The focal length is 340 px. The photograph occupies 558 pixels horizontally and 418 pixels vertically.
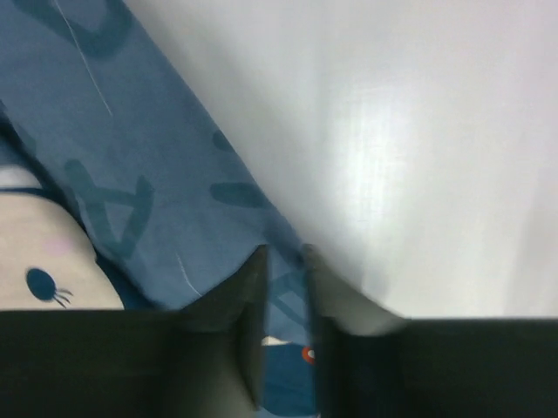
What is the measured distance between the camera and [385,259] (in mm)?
221

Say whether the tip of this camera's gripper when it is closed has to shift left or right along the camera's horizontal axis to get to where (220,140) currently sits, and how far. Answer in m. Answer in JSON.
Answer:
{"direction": "left", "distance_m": 0.032}

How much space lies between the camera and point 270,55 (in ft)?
0.553

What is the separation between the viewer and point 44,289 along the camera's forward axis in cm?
18.5

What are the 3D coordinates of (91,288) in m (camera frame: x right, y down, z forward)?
(-0.105, 0.043, 0.185)

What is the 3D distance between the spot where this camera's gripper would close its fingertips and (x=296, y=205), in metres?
0.055

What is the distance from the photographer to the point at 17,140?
161mm

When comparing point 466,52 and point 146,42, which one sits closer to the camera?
point 146,42

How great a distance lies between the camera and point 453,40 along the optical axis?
0.177 m

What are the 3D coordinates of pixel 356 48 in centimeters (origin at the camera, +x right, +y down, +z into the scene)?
(3.7, -8.2, 17.3)

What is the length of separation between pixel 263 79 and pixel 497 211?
0.173 metres

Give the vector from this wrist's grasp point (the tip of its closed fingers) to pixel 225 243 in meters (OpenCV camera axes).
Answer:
(-0.032, -0.001, 0.034)

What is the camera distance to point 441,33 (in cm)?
17.5

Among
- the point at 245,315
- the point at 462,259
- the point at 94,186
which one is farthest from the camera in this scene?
the point at 462,259

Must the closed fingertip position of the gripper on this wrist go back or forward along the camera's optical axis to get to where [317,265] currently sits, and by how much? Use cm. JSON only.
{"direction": "back", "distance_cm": 3.3}

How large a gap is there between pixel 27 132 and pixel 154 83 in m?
0.063

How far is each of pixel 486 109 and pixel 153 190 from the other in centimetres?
19.0

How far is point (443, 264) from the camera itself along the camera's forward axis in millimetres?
230

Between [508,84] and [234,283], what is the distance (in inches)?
7.56

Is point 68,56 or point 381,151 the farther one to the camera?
point 381,151

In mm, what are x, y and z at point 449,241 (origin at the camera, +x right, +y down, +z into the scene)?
(109, 21, 223)

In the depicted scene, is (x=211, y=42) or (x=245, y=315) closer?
(x=245, y=315)

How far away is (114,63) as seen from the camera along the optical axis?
5.79 inches

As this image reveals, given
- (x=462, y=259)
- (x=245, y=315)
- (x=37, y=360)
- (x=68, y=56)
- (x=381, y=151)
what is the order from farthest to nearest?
1. (x=462, y=259)
2. (x=381, y=151)
3. (x=68, y=56)
4. (x=245, y=315)
5. (x=37, y=360)

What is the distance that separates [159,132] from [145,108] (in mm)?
12

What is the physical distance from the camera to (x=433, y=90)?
18.6 centimetres

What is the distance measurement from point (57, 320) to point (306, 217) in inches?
6.79
